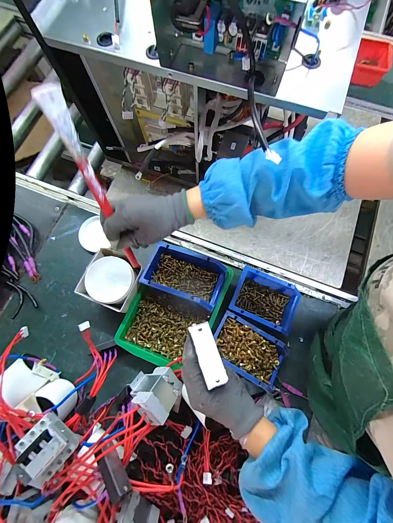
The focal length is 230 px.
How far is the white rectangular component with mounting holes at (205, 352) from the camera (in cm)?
31.5
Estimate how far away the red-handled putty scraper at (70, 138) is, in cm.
32.3
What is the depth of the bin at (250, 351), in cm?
49.1
